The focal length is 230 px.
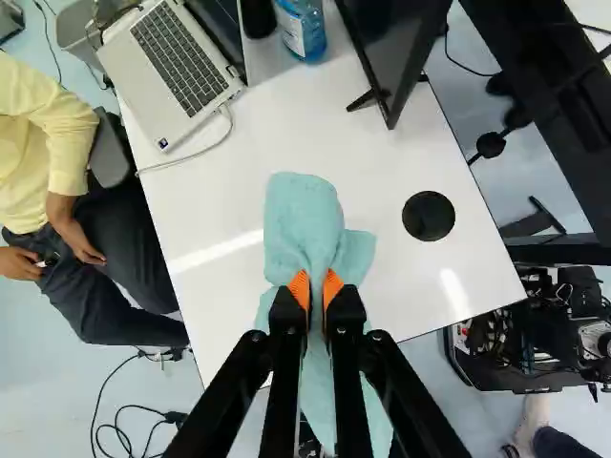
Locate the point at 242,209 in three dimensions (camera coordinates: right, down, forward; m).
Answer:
(-0.139, -0.054, 0.440)

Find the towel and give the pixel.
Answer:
(301,211)

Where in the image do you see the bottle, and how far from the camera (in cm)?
[303, 31], 37.5 cm

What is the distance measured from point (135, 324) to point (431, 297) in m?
1.032

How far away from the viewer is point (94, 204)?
638 millimetres

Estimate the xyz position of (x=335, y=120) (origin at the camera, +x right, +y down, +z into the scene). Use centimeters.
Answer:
(4.0, -22.2, 43.3)

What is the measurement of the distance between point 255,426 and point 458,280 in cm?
135.0

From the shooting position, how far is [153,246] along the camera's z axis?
0.697 m

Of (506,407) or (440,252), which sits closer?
(440,252)

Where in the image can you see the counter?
[215, 215]

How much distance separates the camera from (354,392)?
0.313 feet

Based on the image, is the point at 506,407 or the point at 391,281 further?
the point at 506,407

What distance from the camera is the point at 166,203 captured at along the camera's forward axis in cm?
45.6

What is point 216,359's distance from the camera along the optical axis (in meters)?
0.424

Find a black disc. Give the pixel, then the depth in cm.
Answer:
[429,216], 40.2 cm

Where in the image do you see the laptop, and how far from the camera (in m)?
(182, 67), 0.460 m

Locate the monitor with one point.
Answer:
(396, 49)

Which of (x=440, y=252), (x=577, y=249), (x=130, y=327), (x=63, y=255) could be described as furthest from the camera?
(x=130, y=327)

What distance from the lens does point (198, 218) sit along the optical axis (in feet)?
1.470

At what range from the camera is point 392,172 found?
41.5cm

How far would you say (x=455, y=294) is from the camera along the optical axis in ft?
1.281

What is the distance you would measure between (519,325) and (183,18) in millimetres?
1432

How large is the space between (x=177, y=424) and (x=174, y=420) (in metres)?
0.027
